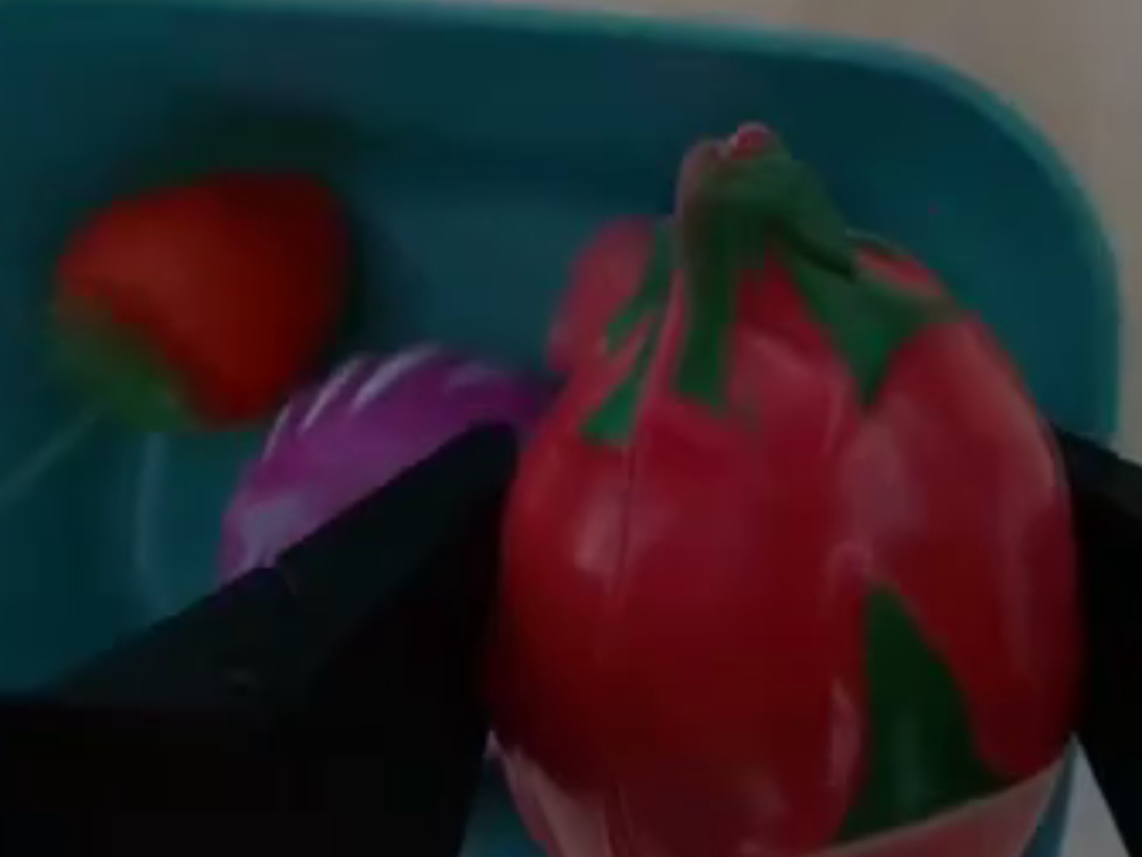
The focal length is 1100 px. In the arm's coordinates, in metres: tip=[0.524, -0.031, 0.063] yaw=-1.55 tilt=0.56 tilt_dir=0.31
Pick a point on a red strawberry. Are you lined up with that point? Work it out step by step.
Red strawberry: at (198, 297)
Going straight down, the gripper lands at: (765, 485)
Error right in the picture ≈ -0.079 m
Error up in the picture ≈ 0.025 m
Picture right, in the arm's axes = (cos(yaw), sin(yaw)) = (cos(-1.55), sin(-1.55)) = (0.021, -1.000)
Picture up, in the arm's axes = (-sin(yaw), cos(yaw)) = (1.000, 0.021)
Move = error right × picture right + error up × picture up = -0.079 × (0.021, -1.000) + 0.025 × (1.000, 0.021) = (0.023, 0.080) m
Goal = tip + move = (0.524, -0.031) + (0.023, 0.080) = (0.547, 0.049) m
Length of the move = √(0.023² + 0.080²) = 0.083 m
Lined up (within 0.02 m)? 0.083 ≥ 0.02, so no
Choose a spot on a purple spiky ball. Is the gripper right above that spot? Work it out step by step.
Purple spiky ball: at (368, 437)
Going straight down, the gripper lands at: (765, 485)
Error right in the picture ≈ -0.051 m
Error up in the picture ≈ 0.006 m
Picture right, in the arm's axes = (cos(yaw), sin(yaw)) = (cos(-1.55), sin(-1.55)) = (0.021, -1.000)
Picture up, in the arm's axes = (-sin(yaw), cos(yaw)) = (1.000, 0.021)
Move = error right × picture right + error up × picture up = -0.051 × (0.021, -1.000) + 0.006 × (1.000, 0.021) = (0.005, 0.051) m
Goal = tip + move = (0.524, -0.031) + (0.005, 0.051) = (0.529, 0.020) m
Length of the move = √(0.005² + 0.051²) = 0.051 m
Lined up (within 0.02 m)? 0.051 ≥ 0.02, so no
